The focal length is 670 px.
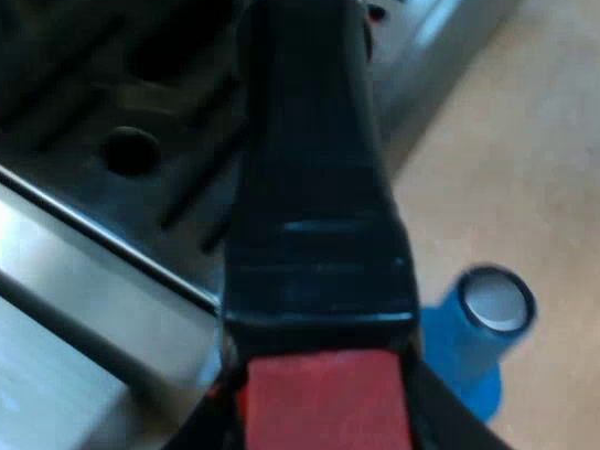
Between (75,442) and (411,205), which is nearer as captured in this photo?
(75,442)

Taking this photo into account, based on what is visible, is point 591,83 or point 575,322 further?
point 591,83

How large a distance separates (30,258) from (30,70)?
2.86 inches

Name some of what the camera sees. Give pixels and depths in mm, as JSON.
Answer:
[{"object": "light wooden table", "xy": [560, 140], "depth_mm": 329}, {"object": "blue tamper", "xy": [478, 333], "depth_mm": 195}]

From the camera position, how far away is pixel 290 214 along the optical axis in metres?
0.095

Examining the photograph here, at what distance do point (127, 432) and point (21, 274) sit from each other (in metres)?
0.059

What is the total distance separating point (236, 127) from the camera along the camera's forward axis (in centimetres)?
23.2

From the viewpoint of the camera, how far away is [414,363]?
0.103 m

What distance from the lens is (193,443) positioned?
8.5 centimetres

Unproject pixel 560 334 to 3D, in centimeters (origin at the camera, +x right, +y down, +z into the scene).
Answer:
(10.6, 4.5, 27.2)

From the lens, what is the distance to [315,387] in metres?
0.083

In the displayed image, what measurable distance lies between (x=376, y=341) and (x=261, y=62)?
0.056 metres

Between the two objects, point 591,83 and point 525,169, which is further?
point 591,83

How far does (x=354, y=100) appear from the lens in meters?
0.111

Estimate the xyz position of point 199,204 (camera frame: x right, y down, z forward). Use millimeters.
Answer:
(-32, -7, 214)

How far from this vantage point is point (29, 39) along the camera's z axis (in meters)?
0.240

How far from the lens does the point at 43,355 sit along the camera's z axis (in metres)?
0.187

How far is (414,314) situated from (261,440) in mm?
26
